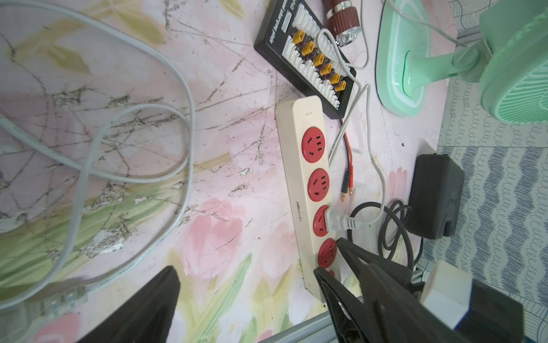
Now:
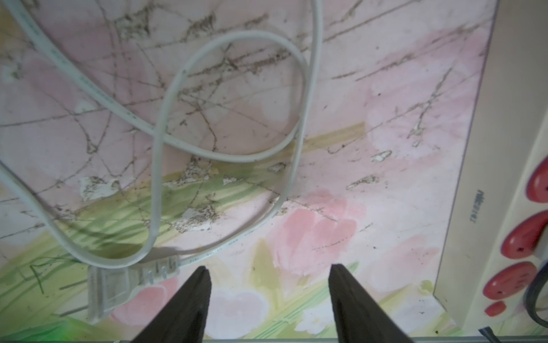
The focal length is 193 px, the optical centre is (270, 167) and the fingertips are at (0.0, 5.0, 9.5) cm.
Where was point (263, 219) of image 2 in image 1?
[171, 229]
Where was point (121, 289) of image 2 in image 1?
[16, 327]
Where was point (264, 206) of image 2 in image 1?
[171, 217]
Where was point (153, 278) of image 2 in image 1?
[57, 308]
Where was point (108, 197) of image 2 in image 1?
[8, 233]
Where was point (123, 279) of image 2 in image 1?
[18, 317]
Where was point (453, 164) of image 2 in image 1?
[284, 173]
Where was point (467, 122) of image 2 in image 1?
[280, 150]
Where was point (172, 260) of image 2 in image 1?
[81, 286]
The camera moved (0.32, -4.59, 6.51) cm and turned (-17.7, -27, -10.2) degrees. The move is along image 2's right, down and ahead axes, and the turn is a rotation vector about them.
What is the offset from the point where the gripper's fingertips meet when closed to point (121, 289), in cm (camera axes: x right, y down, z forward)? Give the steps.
Same point in image 1: (16, 327)
Lens distortion: small
Corrected for the turn = (16, 327) rotated by (17.7, 27, 10.2) degrees = (182, 192)
Shift in y = 192 - 289 = -97 px
Pixels from centre = 192 - 167 = 25 px
Depth = (focal length × move down - pixels from centre × move ahead) / shift = (193 × (-4.59) - 25 × 6.51) / (-97) = (-885.87 - 162.75) / (-97) = -1048.62 / (-97) = 10.8 cm
Right of the camera ≈ -8.4 cm
Down from the camera ≈ 6.5 cm
From the fingertips = (right, down, depth) - fingertips = (-8.4, 6.5, 10.8) - (0.0, 5.0, 9.5) = (-8.4, 1.5, 1.3) cm
Between the fingers? no
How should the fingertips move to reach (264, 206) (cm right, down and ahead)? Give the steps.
Same point in image 1: (171, 217)
Lens distortion: small
Corrected for the turn = (171, 217) rotated by (17.7, 27, 10.2) degrees = (269, 145)
Shift in y = 145 - 206 = -61 px
Pixels from centre = 145 - 167 = -22 px
Depth = (focal length × move down - pixels from centre × move ahead) / shift = (193 × (-4.59) - (-22) × 6.51) / (-61) = (-885.87 - (-143.22)) / (-61) = -742.65 / (-61) = 12.2 cm
Right of the camera ≈ -0.4 cm
Down from the camera ≈ 2.3 cm
From the fingertips = (right, down, depth) - fingertips = (-0.4, 2.3, 12.2) - (0.0, 5.0, 9.5) = (-0.4, -2.7, 2.7) cm
Between the fingers? no
